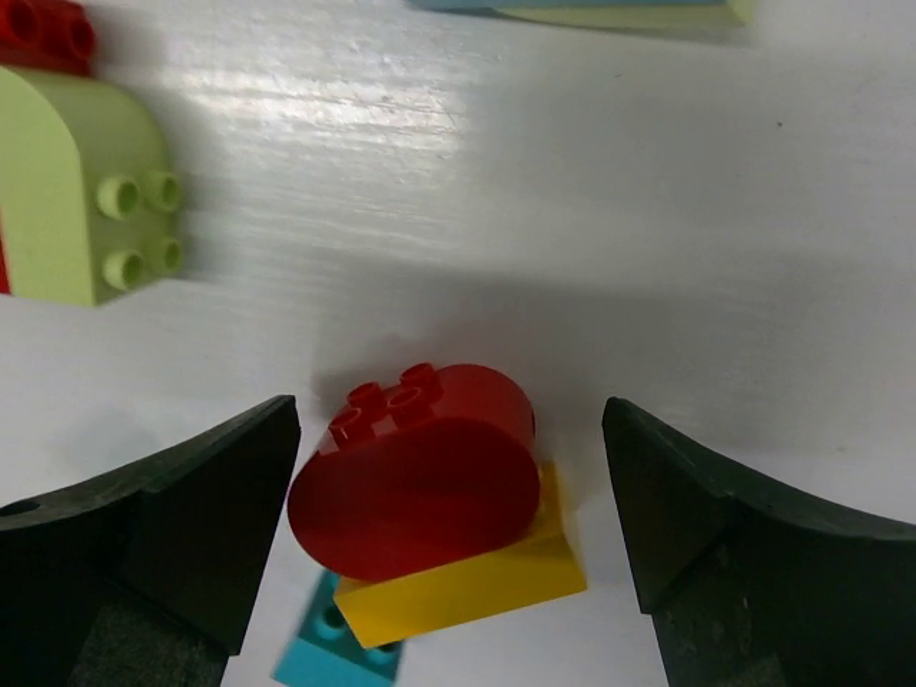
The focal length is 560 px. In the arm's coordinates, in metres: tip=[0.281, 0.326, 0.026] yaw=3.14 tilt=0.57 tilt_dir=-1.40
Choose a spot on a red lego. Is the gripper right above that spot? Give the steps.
Red lego: pixel (421, 480)
Going straight down, the gripper lands at: (448, 411)
Error right in the picture ~ -0.003 m
Error up in the picture ~ -0.005 m
Picture right, in the arm's axes = (cos(yaw), sin(yaw)) = (cos(3.14), sin(3.14)) = (-1.000, 0.002)
Picture up, in the arm's axes = (-sin(yaw), cos(yaw)) = (-0.002, -1.000)
Move = error right * picture right + error up * picture up = -0.003 * (-1.000, 0.002) + (-0.005) * (-0.002, -1.000) = (0.003, 0.005) m
Goal = tip + move = (0.281, 0.326) + (0.003, 0.005) = (0.284, 0.331) m
Distance to move = sqrt(0.003**2 + 0.005**2) = 0.006 m
Lined up (within 0.02 m)? 0.006 < 0.02, so yes
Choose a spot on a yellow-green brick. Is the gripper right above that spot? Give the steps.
Yellow-green brick: pixel (90, 189)
Going straight down, the gripper lands at: (448, 411)
Error right in the picture ~ -0.070 m
Error up in the picture ~ 0.058 m
Picture right, in the arm's axes = (cos(yaw), sin(yaw)) = (cos(3.14), sin(3.14)) = (-1.000, 0.002)
Picture up, in the arm's axes = (-sin(yaw), cos(yaw)) = (-0.002, -1.000)
Move = error right * picture right + error up * picture up = -0.070 * (-1.000, 0.002) + 0.058 * (-0.002, -1.000) = (0.070, -0.058) m
Goal = tip + move = (0.281, 0.326) + (0.070, -0.058) = (0.351, 0.268) m
Distance to move = sqrt(0.070**2 + (-0.058)**2) = 0.091 m
Lined up (within 0.02 m)? 0.091 >= 0.02, so no
